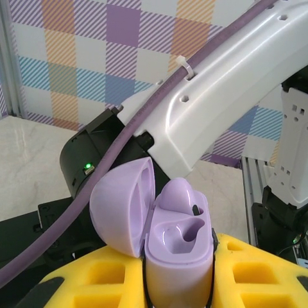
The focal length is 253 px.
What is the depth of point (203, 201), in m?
0.094
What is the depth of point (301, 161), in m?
0.338
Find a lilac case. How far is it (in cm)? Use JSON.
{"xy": [175, 247], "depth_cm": 7.7}
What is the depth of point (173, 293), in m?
0.068
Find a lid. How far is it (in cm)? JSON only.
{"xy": [124, 202], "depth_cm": 6.9}
